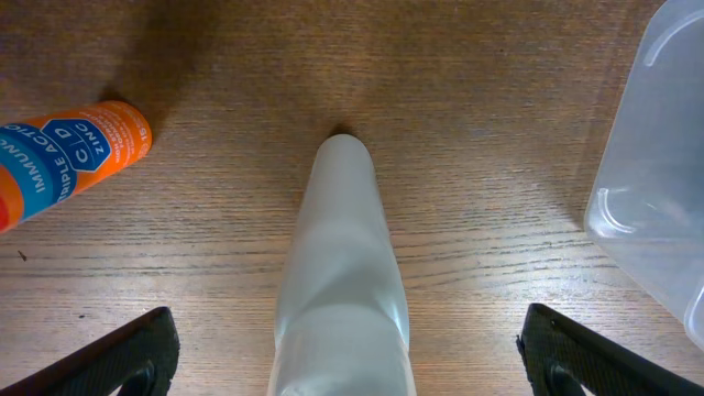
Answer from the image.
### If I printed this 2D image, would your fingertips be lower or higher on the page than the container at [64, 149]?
lower

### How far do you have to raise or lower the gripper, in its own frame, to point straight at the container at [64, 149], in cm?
up: 4

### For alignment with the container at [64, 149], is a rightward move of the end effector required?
no

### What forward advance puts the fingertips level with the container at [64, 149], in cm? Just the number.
4

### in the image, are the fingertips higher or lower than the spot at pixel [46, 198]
lower

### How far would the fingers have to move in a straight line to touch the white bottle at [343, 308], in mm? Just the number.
24

